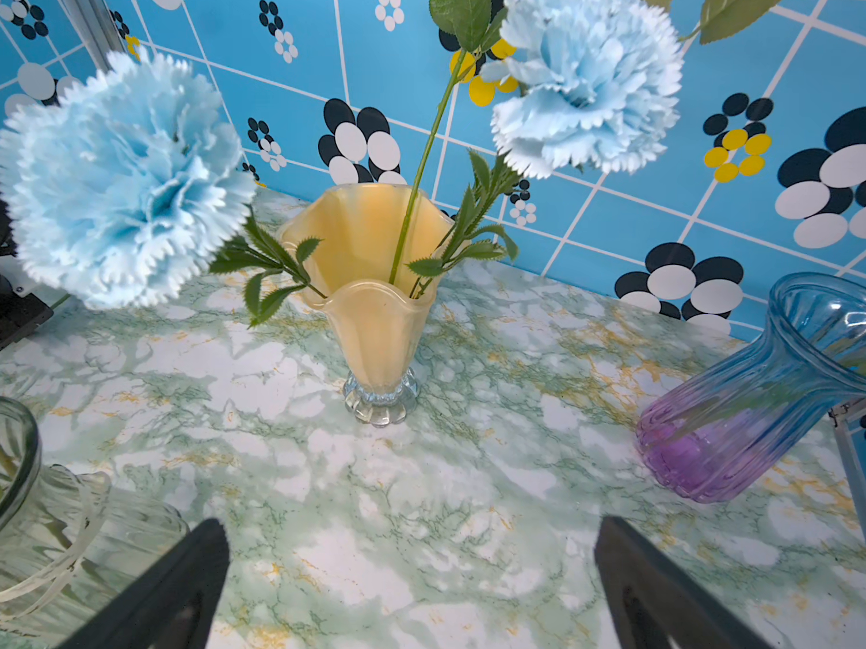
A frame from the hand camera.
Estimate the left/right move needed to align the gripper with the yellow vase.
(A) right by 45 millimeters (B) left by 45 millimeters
(B)

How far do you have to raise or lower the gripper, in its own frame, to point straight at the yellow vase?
up by 11 millimeters

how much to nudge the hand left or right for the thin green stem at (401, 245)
left by 3 millimeters

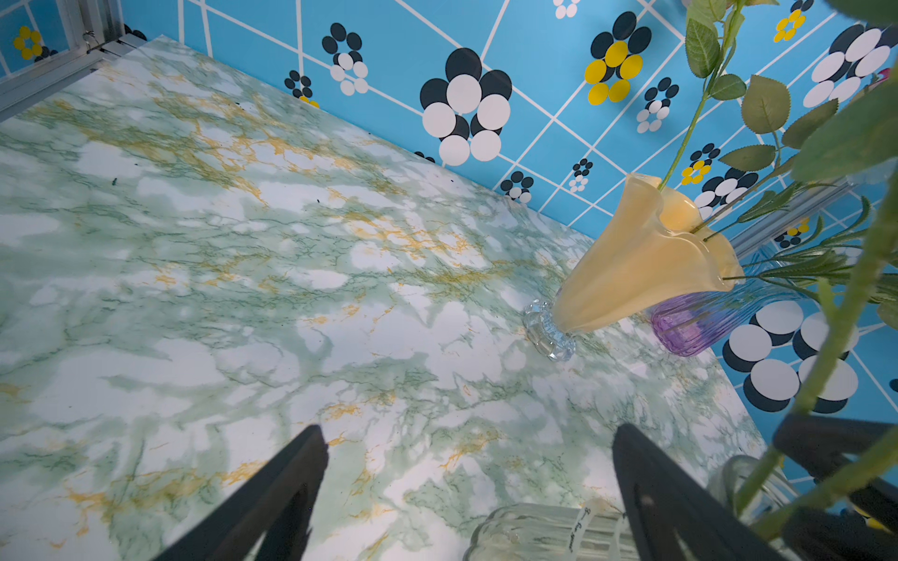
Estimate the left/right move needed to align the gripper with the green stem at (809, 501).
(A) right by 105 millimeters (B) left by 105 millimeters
(A)

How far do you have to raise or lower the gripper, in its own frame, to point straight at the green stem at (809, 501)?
down by 16 millimeters

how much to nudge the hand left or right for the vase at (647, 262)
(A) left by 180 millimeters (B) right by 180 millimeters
(B)

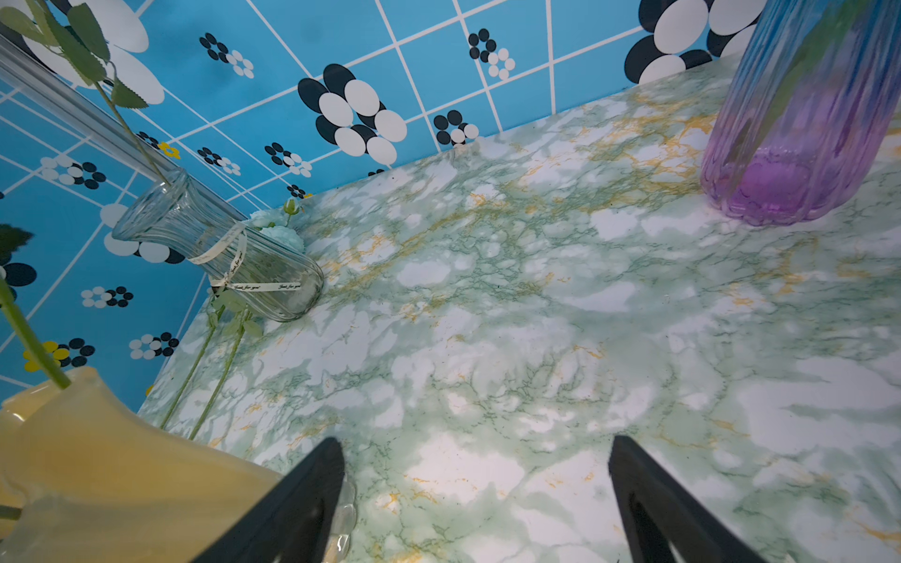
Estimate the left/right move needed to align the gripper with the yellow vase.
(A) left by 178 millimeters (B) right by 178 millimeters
(A)

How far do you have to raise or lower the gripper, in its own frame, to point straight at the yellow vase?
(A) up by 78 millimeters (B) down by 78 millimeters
(B)

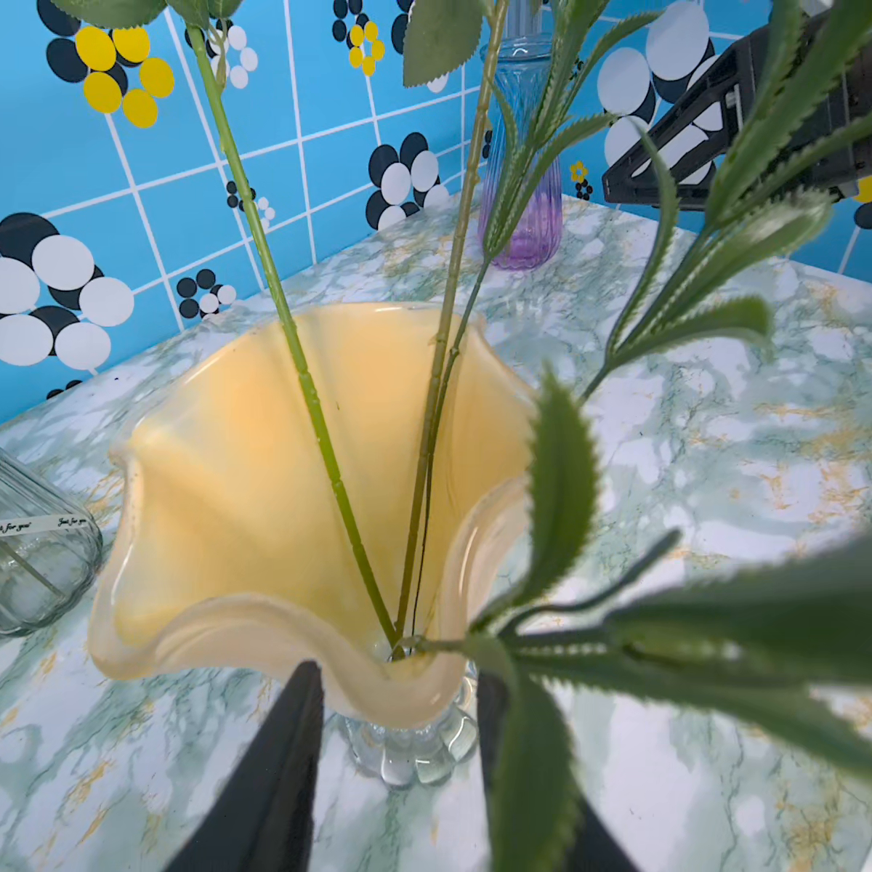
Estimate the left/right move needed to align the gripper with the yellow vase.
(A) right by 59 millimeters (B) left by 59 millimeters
(B)

